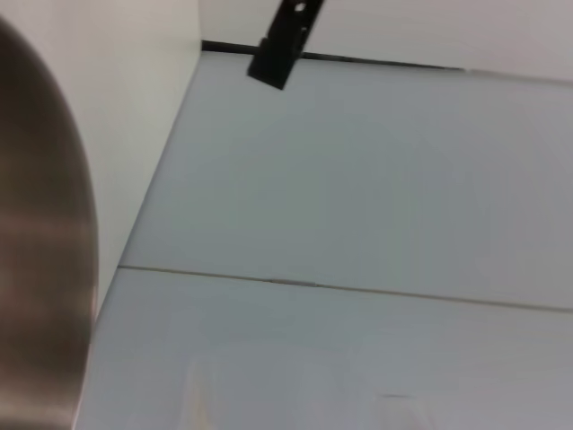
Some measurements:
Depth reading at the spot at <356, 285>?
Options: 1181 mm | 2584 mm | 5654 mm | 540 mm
540 mm

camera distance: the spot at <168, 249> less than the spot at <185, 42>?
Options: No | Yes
Yes

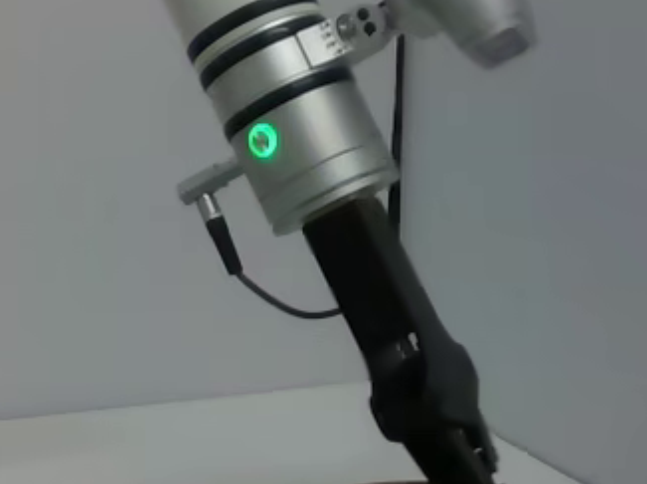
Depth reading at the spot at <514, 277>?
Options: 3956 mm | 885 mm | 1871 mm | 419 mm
885 mm

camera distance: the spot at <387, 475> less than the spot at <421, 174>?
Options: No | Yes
Yes

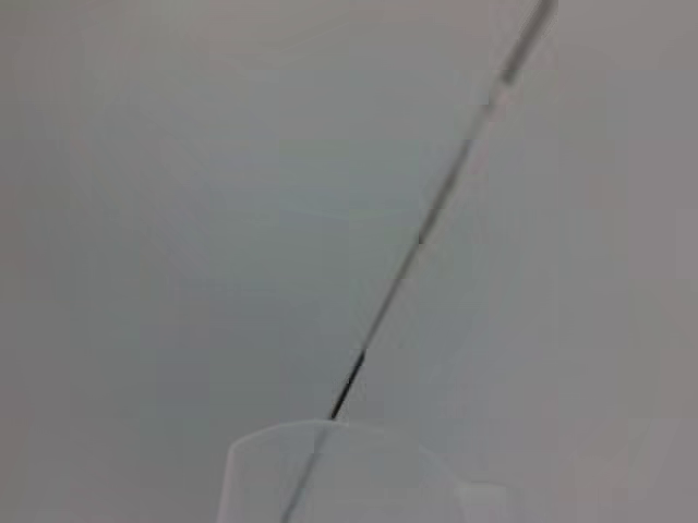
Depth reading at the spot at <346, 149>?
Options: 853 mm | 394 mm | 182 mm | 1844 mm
394 mm

